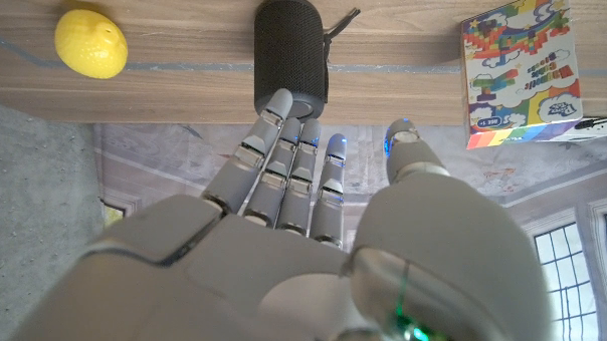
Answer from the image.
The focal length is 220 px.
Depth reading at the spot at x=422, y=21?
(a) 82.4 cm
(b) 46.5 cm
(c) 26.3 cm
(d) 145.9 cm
c
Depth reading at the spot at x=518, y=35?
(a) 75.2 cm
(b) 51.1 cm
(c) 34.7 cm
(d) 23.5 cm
d
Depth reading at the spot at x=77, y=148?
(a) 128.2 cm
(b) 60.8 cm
b
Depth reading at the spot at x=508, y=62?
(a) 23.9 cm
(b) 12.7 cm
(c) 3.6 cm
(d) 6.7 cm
a
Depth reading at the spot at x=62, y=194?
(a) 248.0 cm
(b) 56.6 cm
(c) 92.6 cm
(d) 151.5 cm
b
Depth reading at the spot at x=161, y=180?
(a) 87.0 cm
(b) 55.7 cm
b
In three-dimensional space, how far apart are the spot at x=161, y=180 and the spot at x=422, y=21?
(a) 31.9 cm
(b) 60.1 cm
b
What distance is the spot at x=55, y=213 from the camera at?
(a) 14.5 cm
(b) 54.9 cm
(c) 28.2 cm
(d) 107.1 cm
b
